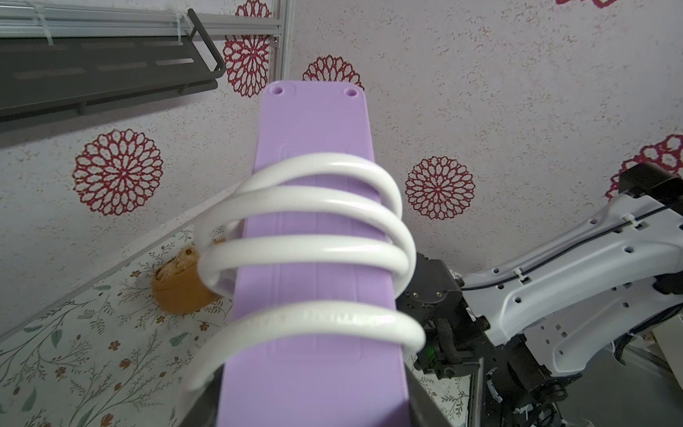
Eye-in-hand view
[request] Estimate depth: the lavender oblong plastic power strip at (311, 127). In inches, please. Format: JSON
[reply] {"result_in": 4.5}
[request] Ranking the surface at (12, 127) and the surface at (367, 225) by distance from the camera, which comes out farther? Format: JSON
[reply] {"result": "surface at (12, 127)"}
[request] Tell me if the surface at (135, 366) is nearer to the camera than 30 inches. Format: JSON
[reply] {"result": true}
